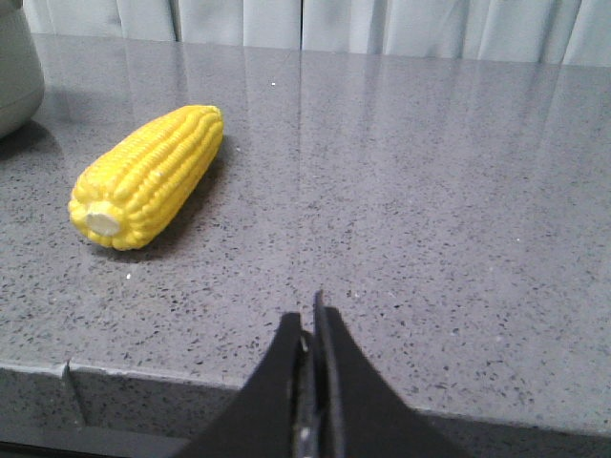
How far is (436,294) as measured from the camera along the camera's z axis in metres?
0.24

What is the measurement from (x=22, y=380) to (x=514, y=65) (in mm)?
709

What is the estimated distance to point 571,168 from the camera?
0.38 metres

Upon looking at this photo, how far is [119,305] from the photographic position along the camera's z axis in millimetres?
222

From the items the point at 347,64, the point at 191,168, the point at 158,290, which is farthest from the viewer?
the point at 347,64

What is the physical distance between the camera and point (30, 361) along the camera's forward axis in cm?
19.3

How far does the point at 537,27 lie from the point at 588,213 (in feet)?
1.59

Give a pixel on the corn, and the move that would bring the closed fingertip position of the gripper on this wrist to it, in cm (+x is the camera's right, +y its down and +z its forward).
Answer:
(148, 176), offset (-8.4, -5.4, 13.2)

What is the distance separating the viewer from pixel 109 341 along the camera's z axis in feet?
0.67

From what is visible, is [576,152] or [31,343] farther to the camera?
[576,152]

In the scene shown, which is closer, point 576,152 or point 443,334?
point 443,334

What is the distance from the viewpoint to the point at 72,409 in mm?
198

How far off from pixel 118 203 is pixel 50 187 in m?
0.12

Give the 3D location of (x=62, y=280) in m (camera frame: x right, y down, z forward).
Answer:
(-0.121, 0.031, 0.238)

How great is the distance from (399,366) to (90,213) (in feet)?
0.54

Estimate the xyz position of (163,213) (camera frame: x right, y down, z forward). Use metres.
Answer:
(-0.074, -0.003, 0.250)

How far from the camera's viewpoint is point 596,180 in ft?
1.17

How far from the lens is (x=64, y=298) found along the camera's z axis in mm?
227
